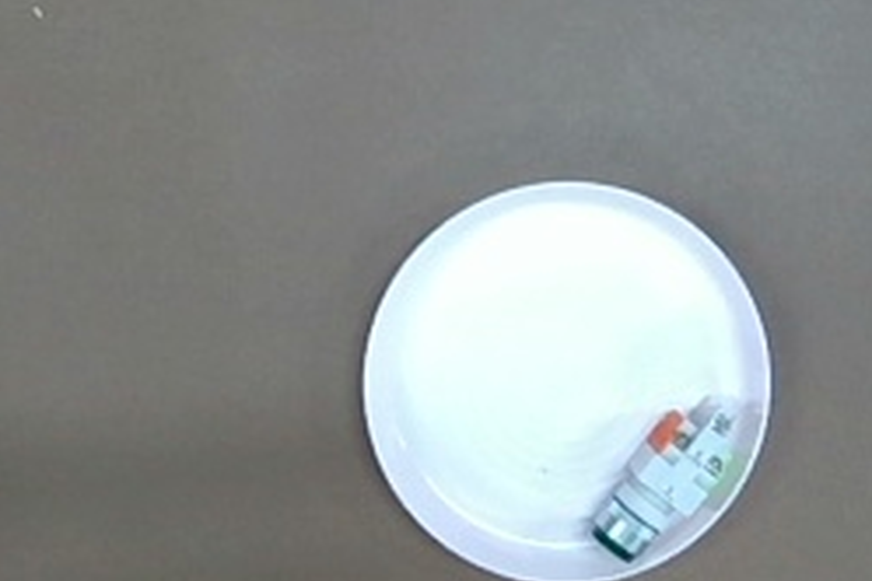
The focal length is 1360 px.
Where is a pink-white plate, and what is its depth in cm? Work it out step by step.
Position in the image: (534, 369)
Endpoints: (423, 528), (708, 243)
Size in pixels = √((708 - 423)² + (528 - 243)²) = 403 px
True size ≈ 18.4 cm
Distance from the camera = focal length × true size / size in pixels = 1360 × 18.4 / 403 = 62.1 cm
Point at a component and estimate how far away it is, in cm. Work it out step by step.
Position in the image: (670, 477)
Endpoints: (603, 541), (731, 413)
Size in pixels = √((731 - 603)² + (541 - 413)²) = 181 px
True size ≈ 8.3 cm
Distance from the camera = focal length × true size / size in pixels = 1360 × 8.3 / 181 = 62.4 cm
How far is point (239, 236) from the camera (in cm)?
63.1
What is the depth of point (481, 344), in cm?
62.8
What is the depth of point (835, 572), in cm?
63.7
